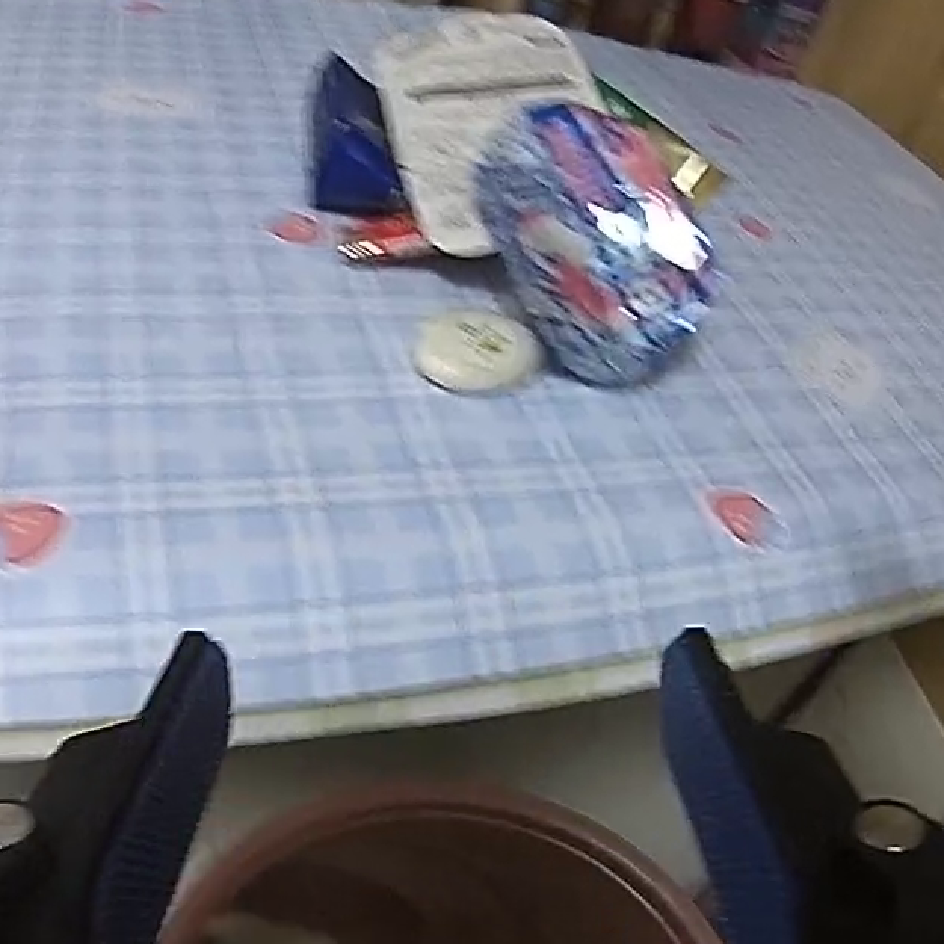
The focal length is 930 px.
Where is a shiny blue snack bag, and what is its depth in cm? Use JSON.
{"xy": [607, 257], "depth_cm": 38.2}
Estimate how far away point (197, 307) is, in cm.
36.1
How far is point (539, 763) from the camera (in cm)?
78.0
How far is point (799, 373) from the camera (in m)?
0.436
